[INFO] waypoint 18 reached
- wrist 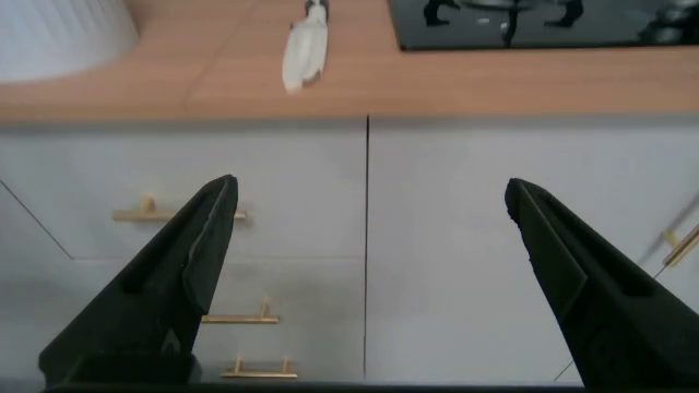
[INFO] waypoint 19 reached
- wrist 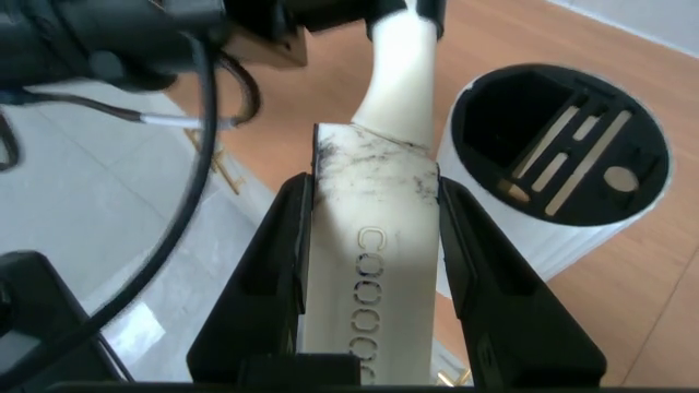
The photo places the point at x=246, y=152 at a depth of 53.1 centimeters.
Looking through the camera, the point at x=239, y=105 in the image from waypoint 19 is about 57.9 centimeters away.
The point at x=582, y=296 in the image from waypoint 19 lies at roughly 38.7 centimeters from the camera.
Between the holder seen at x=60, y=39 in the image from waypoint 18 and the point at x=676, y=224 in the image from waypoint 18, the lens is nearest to the holder seen at x=60, y=39 in the image from waypoint 18.
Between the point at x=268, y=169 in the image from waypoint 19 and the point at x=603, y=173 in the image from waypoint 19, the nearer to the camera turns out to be the point at x=603, y=173 in the image from waypoint 19.
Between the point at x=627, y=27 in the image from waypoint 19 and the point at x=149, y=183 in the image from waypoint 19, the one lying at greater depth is the point at x=149, y=183 in the image from waypoint 19.
